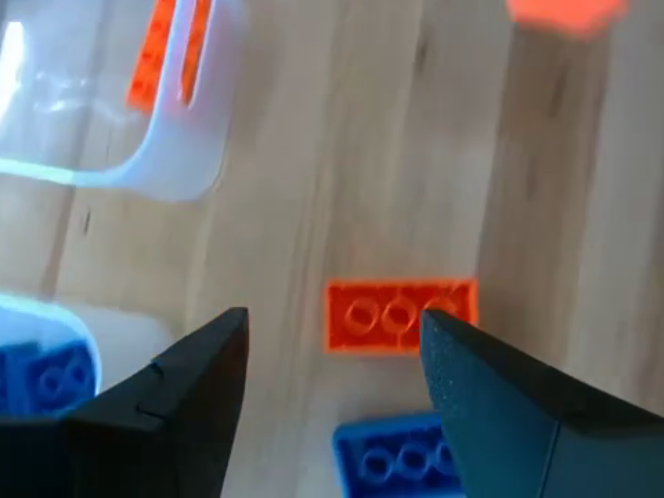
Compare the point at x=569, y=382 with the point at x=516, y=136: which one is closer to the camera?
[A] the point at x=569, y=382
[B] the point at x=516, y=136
A
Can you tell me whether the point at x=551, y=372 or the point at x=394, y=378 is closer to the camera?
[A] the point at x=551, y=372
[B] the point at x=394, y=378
A
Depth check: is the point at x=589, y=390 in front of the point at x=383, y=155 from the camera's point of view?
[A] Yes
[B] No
A
